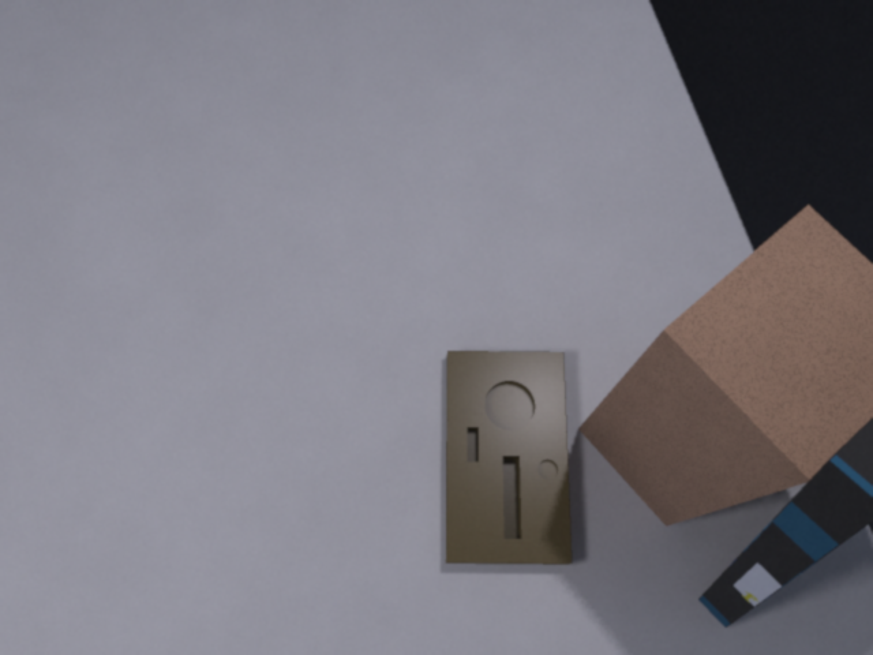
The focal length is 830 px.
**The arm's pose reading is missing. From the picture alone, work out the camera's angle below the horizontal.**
72°

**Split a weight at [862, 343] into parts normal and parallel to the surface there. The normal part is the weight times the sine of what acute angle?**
90°

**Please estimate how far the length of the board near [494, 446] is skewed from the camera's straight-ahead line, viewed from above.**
1°

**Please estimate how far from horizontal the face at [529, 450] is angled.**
0°

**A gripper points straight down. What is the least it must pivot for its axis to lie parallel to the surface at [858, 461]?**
78°

